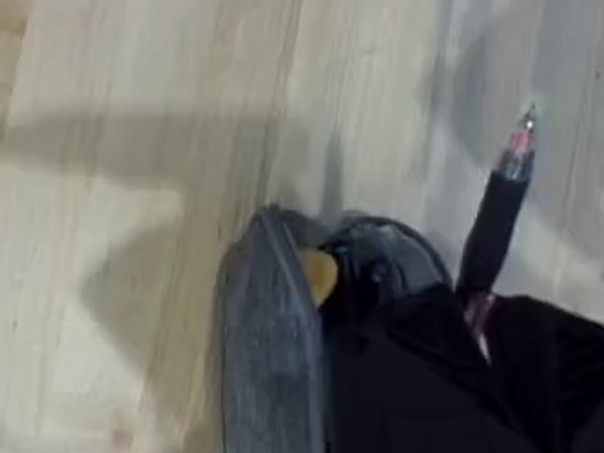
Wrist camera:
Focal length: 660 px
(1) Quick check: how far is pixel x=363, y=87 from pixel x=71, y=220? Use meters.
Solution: 0.175 meters
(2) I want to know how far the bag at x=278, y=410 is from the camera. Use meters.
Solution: 0.285 meters
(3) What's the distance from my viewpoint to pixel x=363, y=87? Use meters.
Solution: 0.378 meters
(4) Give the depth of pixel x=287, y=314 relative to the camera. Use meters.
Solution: 0.277 meters
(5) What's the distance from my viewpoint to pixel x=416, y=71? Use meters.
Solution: 0.385 meters
